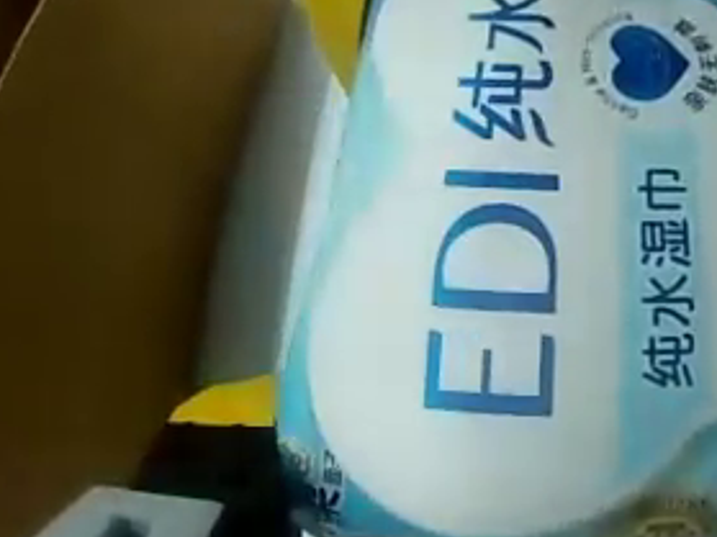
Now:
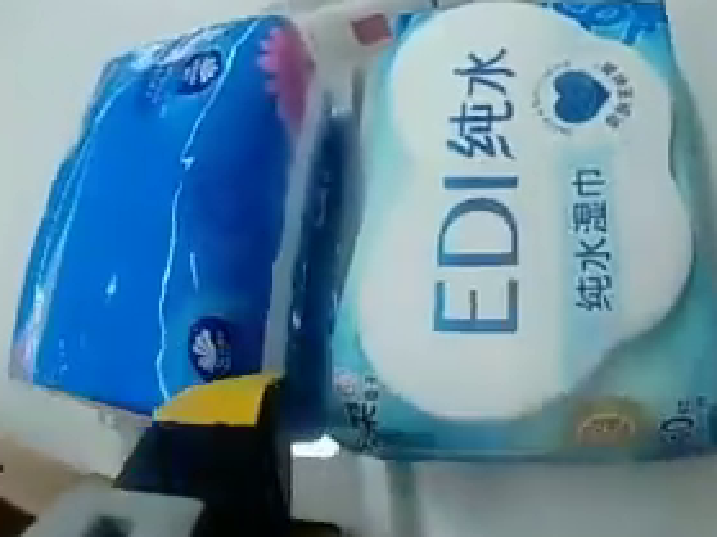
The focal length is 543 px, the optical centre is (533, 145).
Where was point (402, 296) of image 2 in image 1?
moved
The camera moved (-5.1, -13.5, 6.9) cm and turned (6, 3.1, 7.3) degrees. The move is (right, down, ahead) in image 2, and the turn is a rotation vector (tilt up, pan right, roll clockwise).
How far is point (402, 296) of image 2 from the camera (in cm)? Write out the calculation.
In image 1: it moved, so can't triangulate
Estimated depth ≈ 11.2 cm
